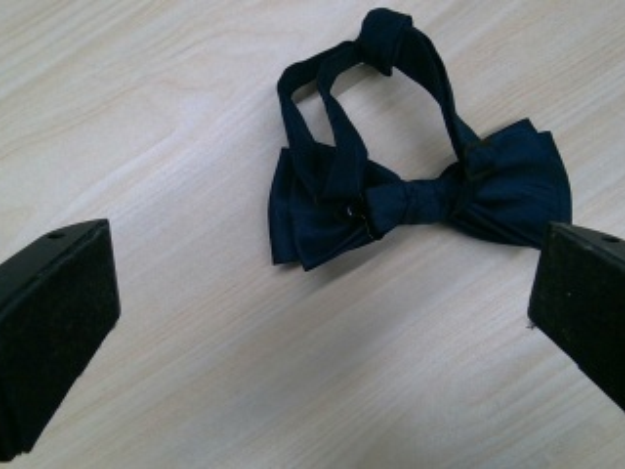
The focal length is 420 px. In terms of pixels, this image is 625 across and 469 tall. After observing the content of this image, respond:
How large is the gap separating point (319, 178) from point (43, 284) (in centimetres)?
10.7

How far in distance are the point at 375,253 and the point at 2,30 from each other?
0.200 meters

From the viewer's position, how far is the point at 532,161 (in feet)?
0.548

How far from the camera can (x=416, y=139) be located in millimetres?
180

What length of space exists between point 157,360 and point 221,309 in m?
0.033

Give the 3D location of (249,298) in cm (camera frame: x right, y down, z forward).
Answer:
(-2.6, 2.6, 17.1)

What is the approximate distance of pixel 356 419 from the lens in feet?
0.539

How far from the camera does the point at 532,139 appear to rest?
0.553ft

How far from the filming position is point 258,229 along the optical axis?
0.575 feet

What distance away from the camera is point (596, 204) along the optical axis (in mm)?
175

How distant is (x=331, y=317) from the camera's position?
0.170m

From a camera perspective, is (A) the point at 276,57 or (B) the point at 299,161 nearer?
(B) the point at 299,161

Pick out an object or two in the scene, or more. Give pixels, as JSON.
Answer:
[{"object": "bow tie", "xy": [413, 190]}]

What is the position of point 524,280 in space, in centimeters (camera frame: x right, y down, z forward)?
(8.4, 1.8, 17.1)

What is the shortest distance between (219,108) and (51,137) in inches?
3.01

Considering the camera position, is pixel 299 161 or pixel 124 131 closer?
pixel 299 161

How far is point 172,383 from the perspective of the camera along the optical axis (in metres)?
0.167
